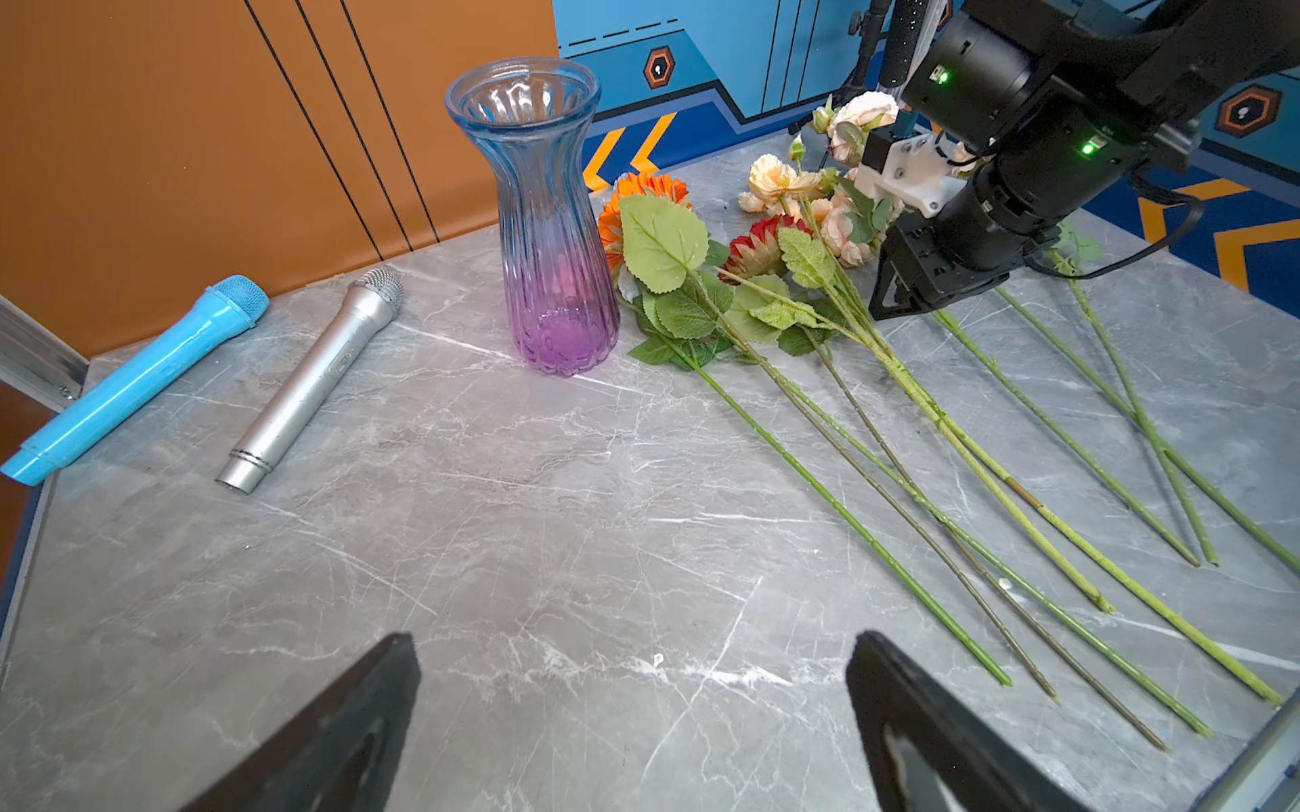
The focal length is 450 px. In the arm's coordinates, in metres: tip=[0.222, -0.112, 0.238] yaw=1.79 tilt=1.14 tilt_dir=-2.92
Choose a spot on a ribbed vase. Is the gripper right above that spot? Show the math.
Ribbed vase: at (544, 212)
Spot straight below the gripper: (644, 737)
Offset right in the picture: about -0.065 m
Offset up in the picture: about 0.277 m
Picture right, in the arm's axes = (cos(yaw), sin(yaw)) = (cos(1.79), sin(1.79)) = (-0.217, 0.976)
Picture up, in the arm's axes = (-sin(yaw), cos(yaw)) = (-0.976, -0.217)
Move = offset right * picture right + offset up * picture up = -0.065 * (-0.217, 0.976) + 0.277 * (-0.976, -0.217) = (-0.256, -0.124) m
New position = tip + move = (0.222, -0.112) + (-0.256, -0.124) = (-0.034, -0.236) m
Length of the move = sqrt((-0.256)^2 + (-0.124)^2) = 0.284 m
Lined up (within 0.02 m)? 0.284 >= 0.02, so no
